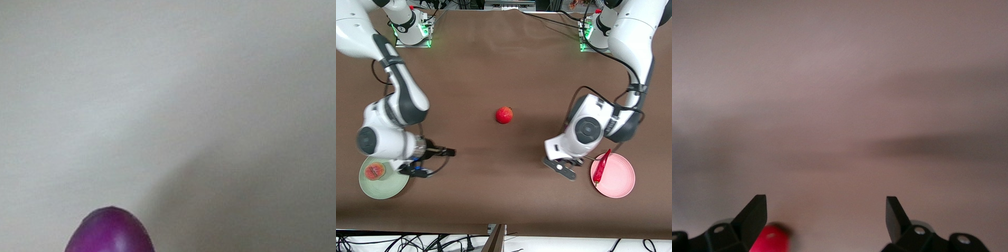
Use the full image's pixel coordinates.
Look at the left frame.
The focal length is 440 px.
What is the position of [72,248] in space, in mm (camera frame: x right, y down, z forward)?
(-32, 41, 139)

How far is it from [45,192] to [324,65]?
0.199 metres

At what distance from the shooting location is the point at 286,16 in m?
0.286

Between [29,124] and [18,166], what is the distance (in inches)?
1.14

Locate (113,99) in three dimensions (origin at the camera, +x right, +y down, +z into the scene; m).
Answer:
(-0.036, -0.017, 0.285)

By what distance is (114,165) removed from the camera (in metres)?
0.285

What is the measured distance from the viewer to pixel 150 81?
0.285 meters

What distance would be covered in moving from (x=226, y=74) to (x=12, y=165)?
0.503 ft

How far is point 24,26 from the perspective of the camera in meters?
0.285

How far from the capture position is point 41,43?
11.22 inches

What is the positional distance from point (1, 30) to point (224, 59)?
0.481 feet

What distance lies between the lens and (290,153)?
28.6 cm

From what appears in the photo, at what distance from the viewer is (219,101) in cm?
28.6

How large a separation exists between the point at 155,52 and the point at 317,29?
4.05 inches

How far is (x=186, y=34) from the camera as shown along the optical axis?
28.6cm

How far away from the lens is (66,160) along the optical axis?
285 millimetres

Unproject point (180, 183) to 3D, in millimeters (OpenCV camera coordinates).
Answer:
(8, 38, 286)

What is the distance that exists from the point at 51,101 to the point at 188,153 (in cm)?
9.7
